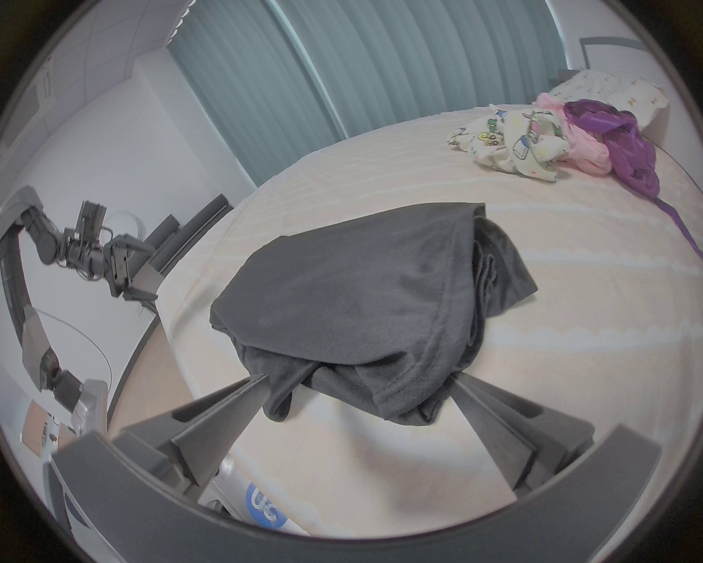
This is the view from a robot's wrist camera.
### Determine whether point [300, 343] is positioned farther from the camera than point [346, 457].
[A] Yes [B] No
[A]

### Is point [522, 278] in front of point [233, 251], as seen from the camera?
[A] No [B] Yes
[B]

### the depth at point [459, 185]?
[A] 10.6 cm [B] 23.1 cm
[B]

### Can you tell how far point [376, 112] is from the camera?
[A] 116.0 cm [B] 385.1 cm [C] 211.4 cm [D] 63.7 cm
[A]

### Estimate depth: point [425, 379].
[A] 5.1 cm [B] 8.4 cm
[B]

